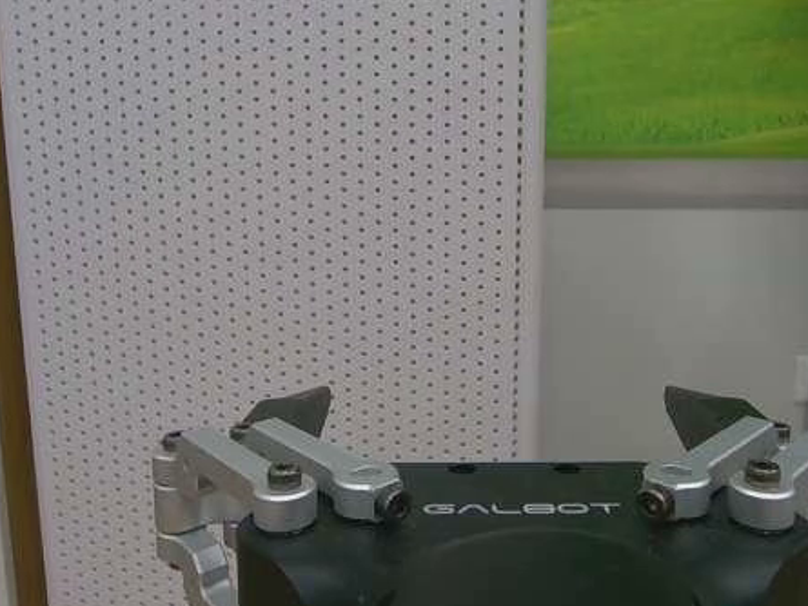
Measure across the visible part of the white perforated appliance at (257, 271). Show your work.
Actual size ≈ 54.5 cm
Endpoints: (19, 276), (536, 267)
Size in the image = √((536 - 19)² + (276 - 267)²) = 517 px
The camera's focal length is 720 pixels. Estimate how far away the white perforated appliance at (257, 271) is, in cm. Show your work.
Distance = focal length · actual size / size in the image = 720 · 54.5 / 517 = 75.9 cm
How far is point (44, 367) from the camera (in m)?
0.768
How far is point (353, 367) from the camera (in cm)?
74.5
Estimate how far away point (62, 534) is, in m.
0.802
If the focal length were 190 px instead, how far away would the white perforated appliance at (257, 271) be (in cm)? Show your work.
Distance = focal length · actual size / size in the image = 190 · 54.5 / 517 = 20.0 cm
